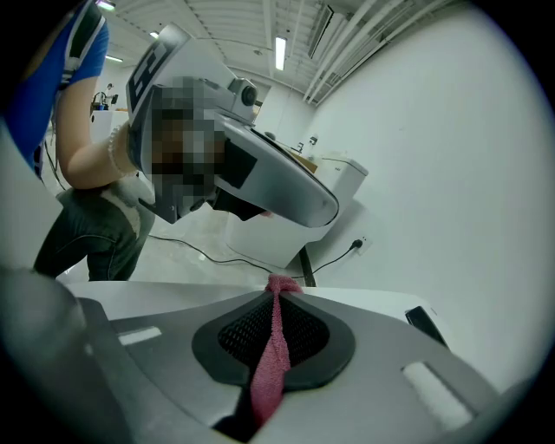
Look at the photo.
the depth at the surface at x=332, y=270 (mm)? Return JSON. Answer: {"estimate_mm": 642}
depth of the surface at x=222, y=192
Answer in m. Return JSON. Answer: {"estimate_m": 0.133}
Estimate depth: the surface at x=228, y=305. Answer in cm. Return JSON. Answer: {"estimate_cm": 6.0}
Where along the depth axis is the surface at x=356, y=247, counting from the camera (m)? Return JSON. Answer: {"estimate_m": 0.547}
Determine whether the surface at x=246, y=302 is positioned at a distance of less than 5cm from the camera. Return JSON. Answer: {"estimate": false}
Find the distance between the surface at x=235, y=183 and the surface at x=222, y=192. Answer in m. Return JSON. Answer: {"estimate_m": 0.060}
